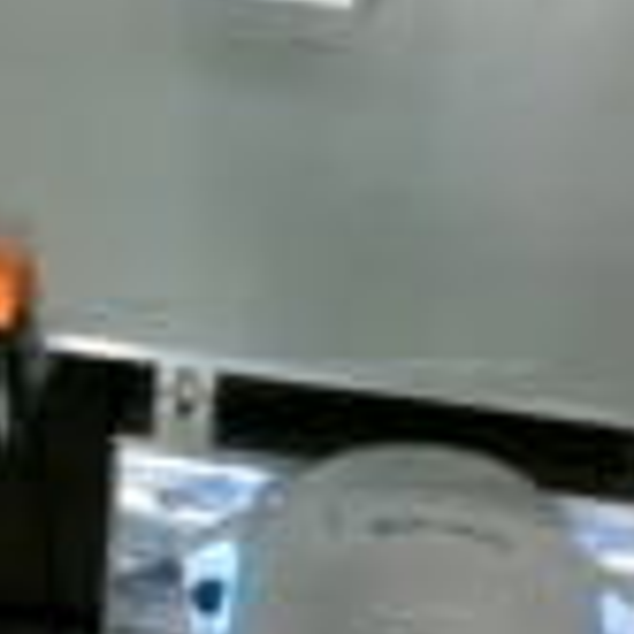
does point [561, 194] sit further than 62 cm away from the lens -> No.
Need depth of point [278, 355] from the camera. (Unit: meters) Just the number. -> 0.312
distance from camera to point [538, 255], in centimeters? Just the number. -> 29.4
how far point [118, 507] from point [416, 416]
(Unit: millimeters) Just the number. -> 128
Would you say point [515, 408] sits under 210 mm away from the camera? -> No.
